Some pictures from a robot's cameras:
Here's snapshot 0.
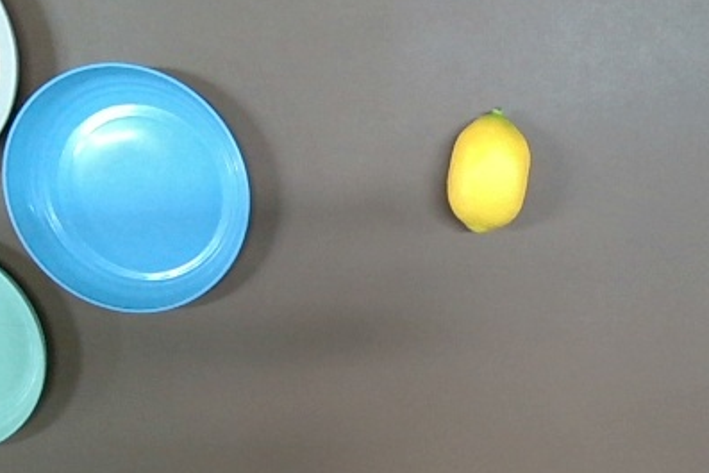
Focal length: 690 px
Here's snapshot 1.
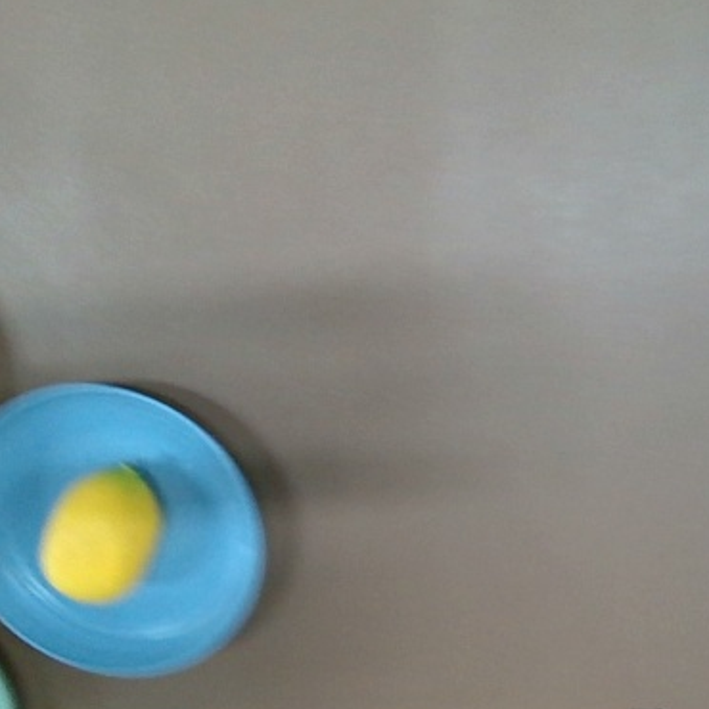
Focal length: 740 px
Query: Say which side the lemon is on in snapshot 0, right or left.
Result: right
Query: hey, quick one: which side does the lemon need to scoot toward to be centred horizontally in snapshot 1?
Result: right
